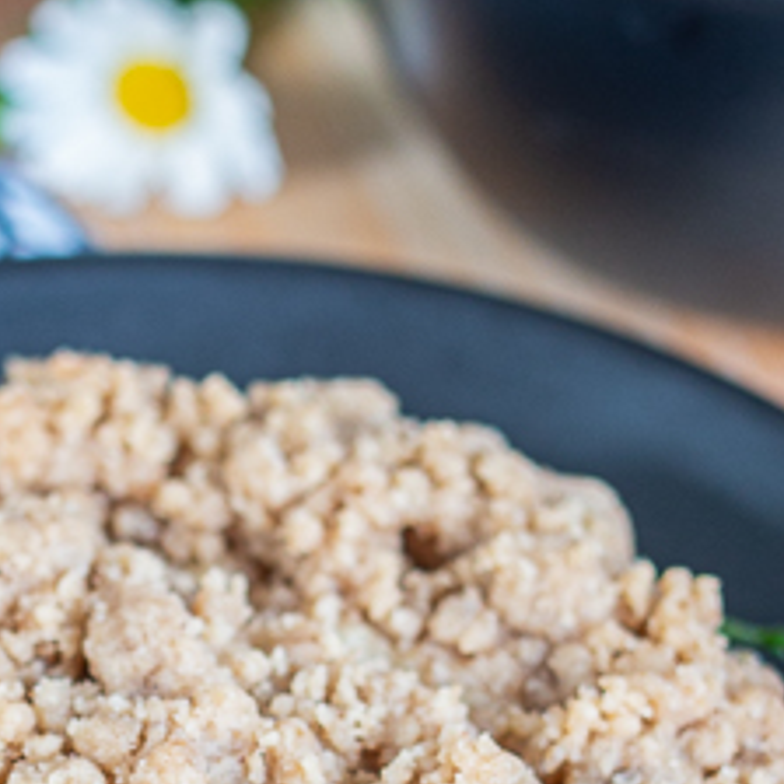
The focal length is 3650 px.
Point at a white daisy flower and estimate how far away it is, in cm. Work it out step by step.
Pixel: (138, 99)
Edges: (5, 50), (281, 162)
Size in the image = sqrt((281 - 5)^2 + (162 - 50)^2) = 298 px
Physical size: about 3.3 cm
Distance = focal length * physical size / size in the image = 3650 * 3.3 / 298 = 40.4 cm
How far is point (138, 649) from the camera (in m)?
0.304
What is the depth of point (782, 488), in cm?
33.7
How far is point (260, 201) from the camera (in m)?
0.408
